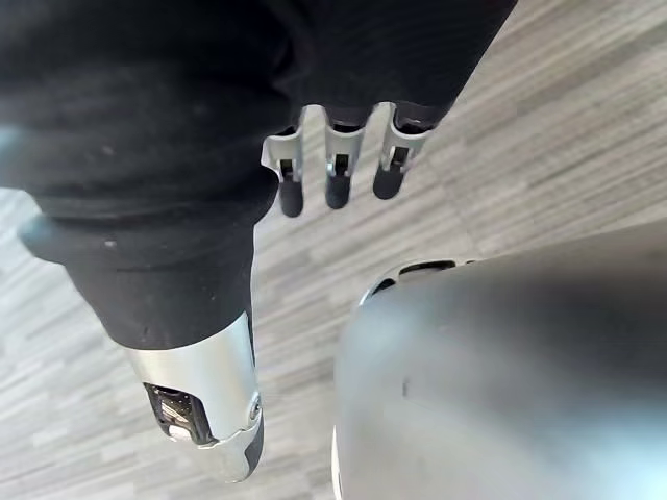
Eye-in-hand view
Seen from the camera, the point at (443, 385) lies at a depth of 4.5 inches.
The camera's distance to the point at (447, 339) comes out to 4.9 inches.
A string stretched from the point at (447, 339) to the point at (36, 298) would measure 49.2 inches.
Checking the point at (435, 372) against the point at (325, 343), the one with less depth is the point at (435, 372).
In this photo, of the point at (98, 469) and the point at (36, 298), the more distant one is the point at (36, 298).
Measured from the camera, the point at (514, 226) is 20.3 inches away.
